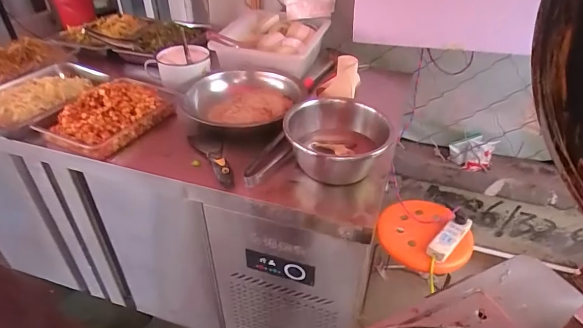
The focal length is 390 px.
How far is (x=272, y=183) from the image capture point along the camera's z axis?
77.4 cm

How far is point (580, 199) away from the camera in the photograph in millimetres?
513

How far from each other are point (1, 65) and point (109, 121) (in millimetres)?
440

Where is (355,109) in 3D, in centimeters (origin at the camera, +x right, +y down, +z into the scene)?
(14.1, -12.0, 85.2)

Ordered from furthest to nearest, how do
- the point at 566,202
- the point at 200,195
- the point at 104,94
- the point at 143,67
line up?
the point at 566,202, the point at 143,67, the point at 104,94, the point at 200,195

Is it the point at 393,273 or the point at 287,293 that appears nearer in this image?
the point at 287,293

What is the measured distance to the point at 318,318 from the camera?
3.060 ft

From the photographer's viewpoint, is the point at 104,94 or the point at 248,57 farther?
the point at 248,57

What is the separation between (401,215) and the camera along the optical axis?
48.11 inches

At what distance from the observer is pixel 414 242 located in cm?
113.8

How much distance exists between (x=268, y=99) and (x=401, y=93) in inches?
20.10

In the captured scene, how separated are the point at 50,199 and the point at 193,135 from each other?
42.6 cm

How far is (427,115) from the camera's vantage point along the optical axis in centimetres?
135.7

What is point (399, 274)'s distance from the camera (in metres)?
1.56

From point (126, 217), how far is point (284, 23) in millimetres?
726

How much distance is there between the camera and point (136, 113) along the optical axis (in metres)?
0.88

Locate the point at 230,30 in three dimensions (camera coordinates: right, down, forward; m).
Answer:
(-0.213, -0.470, 1.392)

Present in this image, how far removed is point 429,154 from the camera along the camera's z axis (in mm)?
1469

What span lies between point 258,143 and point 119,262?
1.802 feet

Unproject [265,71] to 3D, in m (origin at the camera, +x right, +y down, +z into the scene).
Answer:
(-0.069, -0.244, 1.044)

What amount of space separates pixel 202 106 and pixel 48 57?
0.47 meters

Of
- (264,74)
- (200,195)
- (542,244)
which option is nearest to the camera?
(200,195)
